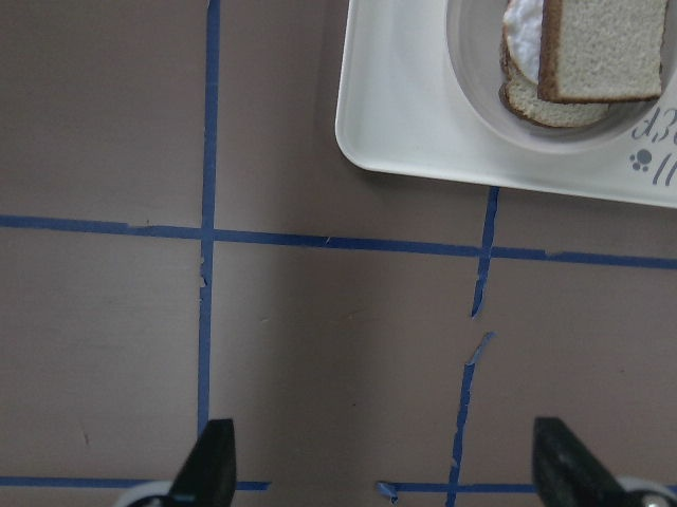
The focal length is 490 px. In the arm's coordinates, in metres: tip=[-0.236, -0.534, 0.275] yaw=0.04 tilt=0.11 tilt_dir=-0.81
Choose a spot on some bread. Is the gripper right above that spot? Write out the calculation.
Bread: at (600, 44)
Where the gripper would land: (333, 264)
Error right in the image ~ 0.195 m
Error up in the image ~ 0.169 m
Image right, in the arm's axes = (cos(yaw), sin(yaw)) = (cos(0.04), sin(0.04)) = (0.999, 0.040)
Image up, in the arm's axes = (-sin(yaw), cos(yaw)) = (-0.040, 0.999)
Move = error right * image right + error up * image up = 0.195 * (0.999, 0.040) + 0.169 * (-0.040, 0.999) = (0.188, 0.177) m
Goal = tip + move = (-0.236, -0.534) + (0.188, 0.177) = (-0.048, -0.357) m
Length of the move = sqrt(0.188**2 + 0.177**2) = 0.258 m
Lined up (within 0.02 m)? 0.258 >= 0.02, so no
